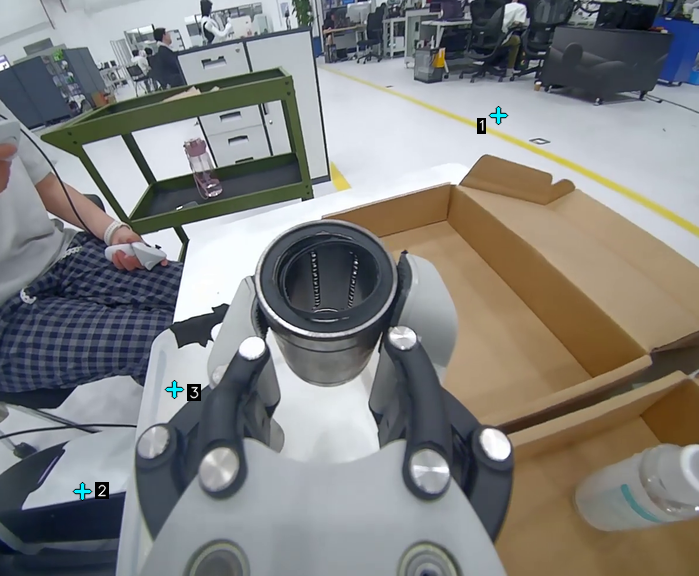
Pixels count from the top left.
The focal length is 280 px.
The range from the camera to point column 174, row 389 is 26.2 centimeters.
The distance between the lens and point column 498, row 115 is 258.3 centimeters.
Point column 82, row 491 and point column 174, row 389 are 45.5 centimeters apart.
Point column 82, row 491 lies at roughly 45.2 centimeters from the camera.
